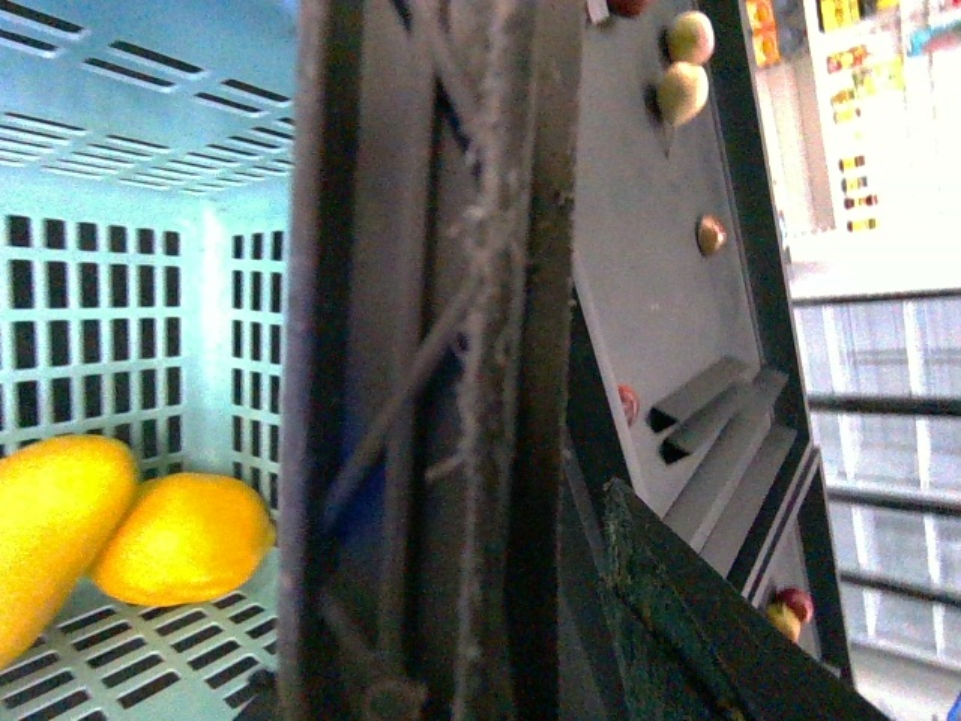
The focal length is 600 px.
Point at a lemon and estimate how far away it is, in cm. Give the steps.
Location: (188, 536)
Endpoints: (131, 511), (245, 583)
Apparent size = √((245 − 131)² + (583 − 511)²) = 135 px
True size ≈ 6.7 cm
Distance from the camera = focal length × true size ÷ apparent size = 600 × 6.7 ÷ 135 = 29.8 cm
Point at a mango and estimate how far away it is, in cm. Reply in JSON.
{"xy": [53, 526], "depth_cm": 25.0}
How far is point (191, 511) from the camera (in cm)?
29.5
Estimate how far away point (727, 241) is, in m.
1.157
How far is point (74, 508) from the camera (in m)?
0.257
